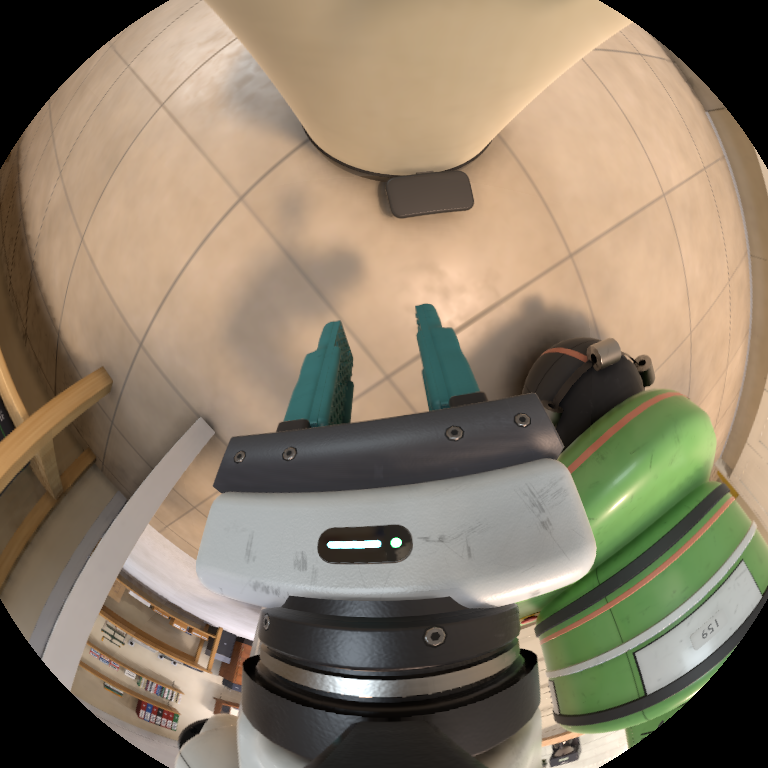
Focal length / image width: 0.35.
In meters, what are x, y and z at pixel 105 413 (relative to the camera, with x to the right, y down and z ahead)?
(-0.740, 0.078, 0.421)

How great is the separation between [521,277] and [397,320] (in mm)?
182

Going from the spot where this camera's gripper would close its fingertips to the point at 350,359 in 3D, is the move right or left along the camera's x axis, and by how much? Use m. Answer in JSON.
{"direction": "left", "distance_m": 0.018}

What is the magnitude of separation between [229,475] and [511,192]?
0.396 metres

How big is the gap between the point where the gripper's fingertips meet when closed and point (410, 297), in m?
0.194

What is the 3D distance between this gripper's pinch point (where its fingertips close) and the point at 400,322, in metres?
0.196

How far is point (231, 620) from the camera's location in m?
1.427

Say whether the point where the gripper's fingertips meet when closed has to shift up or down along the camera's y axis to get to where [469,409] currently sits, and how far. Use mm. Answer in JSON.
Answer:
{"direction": "down", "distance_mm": 36}

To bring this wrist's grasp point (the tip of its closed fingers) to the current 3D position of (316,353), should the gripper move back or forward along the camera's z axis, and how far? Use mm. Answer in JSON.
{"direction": "back", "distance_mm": 31}

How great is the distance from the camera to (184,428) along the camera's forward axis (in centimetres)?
42.4

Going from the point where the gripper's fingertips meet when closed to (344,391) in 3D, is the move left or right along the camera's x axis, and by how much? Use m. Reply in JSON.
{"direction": "left", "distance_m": 0.018}

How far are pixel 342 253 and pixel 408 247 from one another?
8.2 centimetres

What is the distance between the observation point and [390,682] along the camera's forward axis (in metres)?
0.021

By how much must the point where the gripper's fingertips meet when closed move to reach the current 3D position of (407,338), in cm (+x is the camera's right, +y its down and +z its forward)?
(3.2, -3.1, 19.7)

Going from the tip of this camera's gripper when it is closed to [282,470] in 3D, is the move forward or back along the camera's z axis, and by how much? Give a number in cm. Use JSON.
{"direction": "back", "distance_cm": 8.8}

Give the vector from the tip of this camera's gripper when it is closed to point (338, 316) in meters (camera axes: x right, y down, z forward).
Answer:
(-0.058, -0.059, 0.184)

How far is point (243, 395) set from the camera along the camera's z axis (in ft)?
1.273

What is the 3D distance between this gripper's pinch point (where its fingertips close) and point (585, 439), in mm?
207

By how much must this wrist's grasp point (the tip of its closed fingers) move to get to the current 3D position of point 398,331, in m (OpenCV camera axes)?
(0.020, -0.040, 0.193)

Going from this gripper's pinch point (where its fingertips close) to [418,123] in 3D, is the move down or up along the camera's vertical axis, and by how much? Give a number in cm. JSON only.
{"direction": "up", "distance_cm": 15.0}
